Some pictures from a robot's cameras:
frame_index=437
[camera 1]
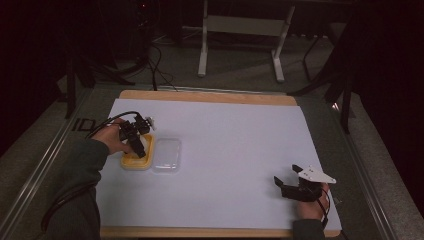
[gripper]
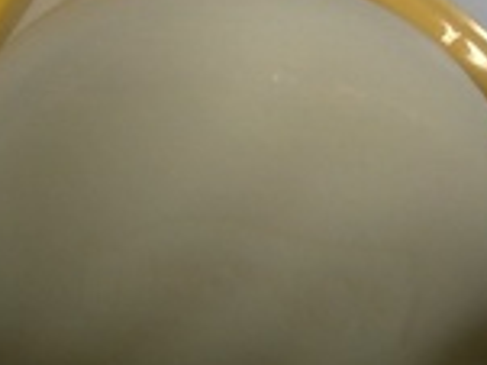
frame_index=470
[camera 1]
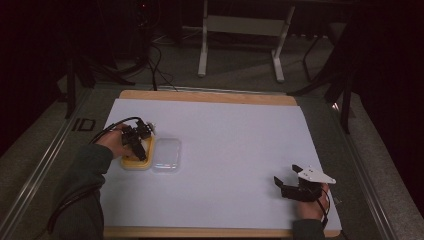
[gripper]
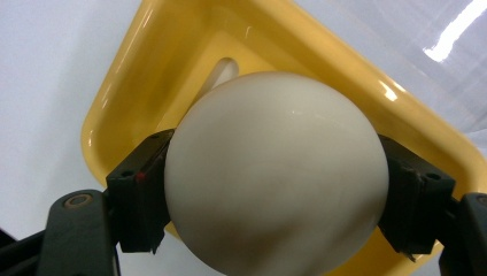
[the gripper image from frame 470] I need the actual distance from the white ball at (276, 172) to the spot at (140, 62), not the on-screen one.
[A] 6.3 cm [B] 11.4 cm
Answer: A
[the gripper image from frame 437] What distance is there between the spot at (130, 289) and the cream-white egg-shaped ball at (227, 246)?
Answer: 1.1 cm
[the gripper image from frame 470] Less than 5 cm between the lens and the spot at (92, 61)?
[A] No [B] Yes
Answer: A
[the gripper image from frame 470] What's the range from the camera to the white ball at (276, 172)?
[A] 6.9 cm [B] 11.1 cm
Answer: A
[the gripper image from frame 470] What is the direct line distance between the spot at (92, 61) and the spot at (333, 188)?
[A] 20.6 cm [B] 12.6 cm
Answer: B
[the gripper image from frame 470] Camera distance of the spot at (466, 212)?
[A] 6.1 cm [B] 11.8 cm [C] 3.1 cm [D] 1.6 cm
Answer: A
